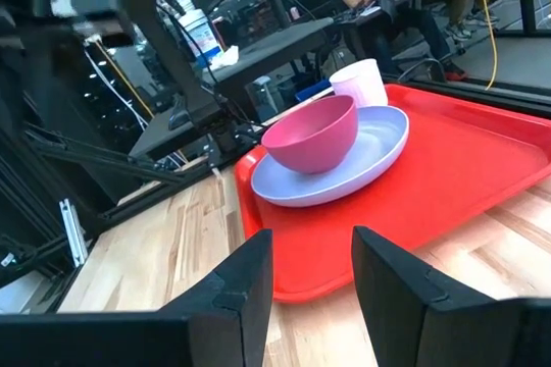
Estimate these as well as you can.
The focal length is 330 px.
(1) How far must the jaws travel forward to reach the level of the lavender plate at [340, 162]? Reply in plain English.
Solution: 361 mm along the approach axis.
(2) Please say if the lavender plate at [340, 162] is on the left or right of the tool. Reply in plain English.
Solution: Right.
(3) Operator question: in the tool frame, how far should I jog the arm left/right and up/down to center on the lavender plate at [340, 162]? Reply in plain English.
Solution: It's 74 mm to the right and 83 mm down.
